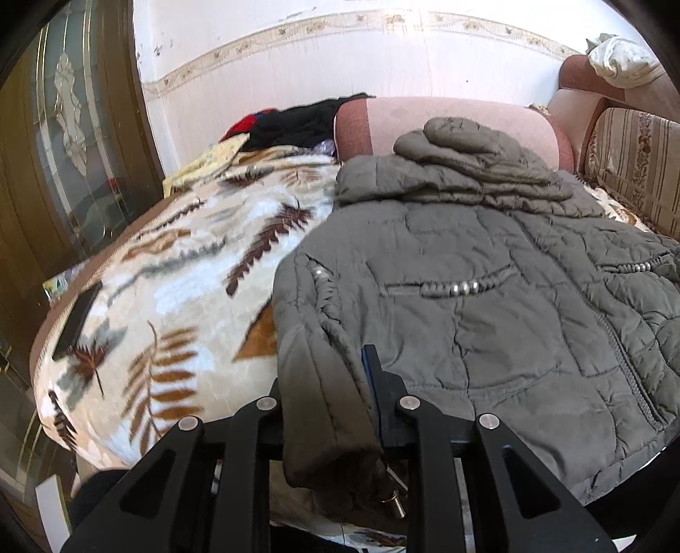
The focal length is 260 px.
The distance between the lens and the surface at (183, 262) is 13.4 in.
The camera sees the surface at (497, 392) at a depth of 4.8 in.
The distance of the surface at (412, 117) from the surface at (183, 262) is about 26.7 in.
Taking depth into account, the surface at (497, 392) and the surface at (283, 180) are 23.8 in apart.
